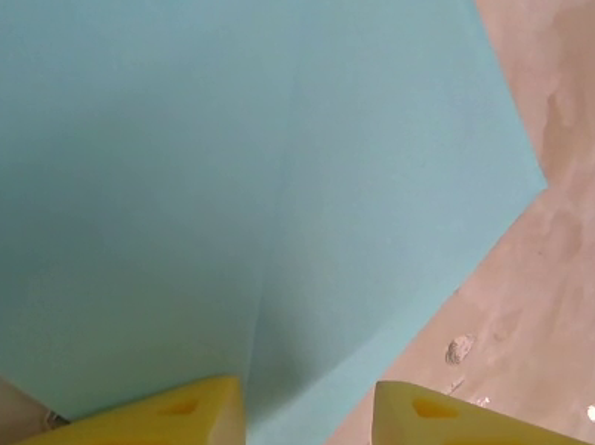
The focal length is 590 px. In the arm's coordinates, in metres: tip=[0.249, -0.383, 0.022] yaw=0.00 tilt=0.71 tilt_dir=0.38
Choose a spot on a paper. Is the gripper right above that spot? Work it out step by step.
Paper: at (181, 126)
Where the gripper would land: (278, 386)
Gap right in the image ≈ -0.016 m
Gap up in the image ≈ 0.046 m
Image right, in the arm's axes = (cos(yaw), sin(yaw)) = (cos(0.00), sin(0.00)) = (1.000, 0.000)
Image up, in the arm's axes = (-sin(yaw), cos(yaw)) = (0.000, 1.000)
Move = gap right × image right + gap up × image up = -0.016 × (1.000, 0.000) + 0.046 × (0.000, 1.000) = (-0.016, 0.046) m
New position = tip + move = (0.249, -0.383) + (-0.016, 0.046) = (0.233, -0.337) m
Length of the move = √((-0.016)² + 0.046²) = 0.049 m
Lined up (within 0.02 m)? 0.049 ≥ 0.02, so no
